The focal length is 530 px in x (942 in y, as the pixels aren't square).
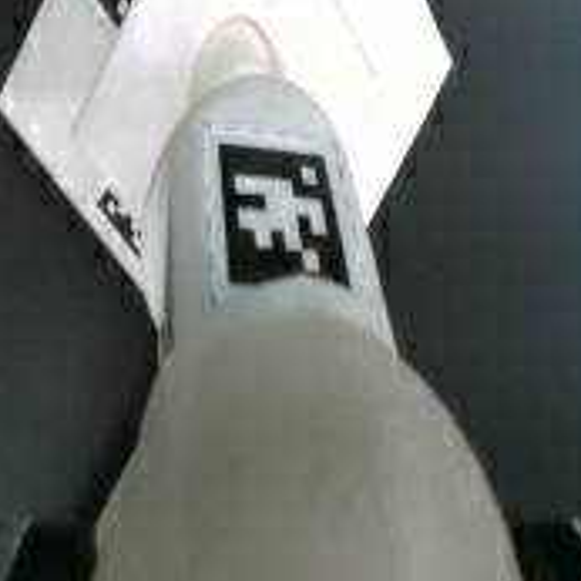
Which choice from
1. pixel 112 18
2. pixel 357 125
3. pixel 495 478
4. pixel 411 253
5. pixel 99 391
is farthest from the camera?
pixel 495 478

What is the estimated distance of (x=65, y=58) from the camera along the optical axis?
0.161 m

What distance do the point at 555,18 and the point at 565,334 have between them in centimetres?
8.8

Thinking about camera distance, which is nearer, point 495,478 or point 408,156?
point 408,156

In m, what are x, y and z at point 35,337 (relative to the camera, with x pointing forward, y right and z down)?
(0.195, -0.096, 0.010)

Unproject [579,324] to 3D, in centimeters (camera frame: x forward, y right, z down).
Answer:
(26.7, 14.0, 0.9)

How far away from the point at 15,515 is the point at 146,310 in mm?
71

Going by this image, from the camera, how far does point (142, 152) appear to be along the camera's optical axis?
16.7 cm

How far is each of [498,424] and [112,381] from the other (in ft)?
0.601

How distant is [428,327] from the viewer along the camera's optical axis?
0.797ft

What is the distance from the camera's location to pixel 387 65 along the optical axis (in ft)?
0.586

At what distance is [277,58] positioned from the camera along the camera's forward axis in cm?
17.2

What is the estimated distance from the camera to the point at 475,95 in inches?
8.81

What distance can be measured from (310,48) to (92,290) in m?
0.096

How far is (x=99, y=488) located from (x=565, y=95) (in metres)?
0.219

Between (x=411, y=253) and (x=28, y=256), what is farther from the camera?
(x=411, y=253)

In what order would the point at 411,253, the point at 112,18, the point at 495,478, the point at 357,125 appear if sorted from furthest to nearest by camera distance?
the point at 495,478 > the point at 411,253 > the point at 357,125 > the point at 112,18

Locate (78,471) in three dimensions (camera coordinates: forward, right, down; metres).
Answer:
(0.212, -0.086, 0.041)

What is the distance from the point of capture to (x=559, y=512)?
292mm

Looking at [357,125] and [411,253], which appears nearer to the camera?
[357,125]

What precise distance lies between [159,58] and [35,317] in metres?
0.078

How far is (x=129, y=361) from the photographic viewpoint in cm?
20.7

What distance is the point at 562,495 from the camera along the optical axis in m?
0.290
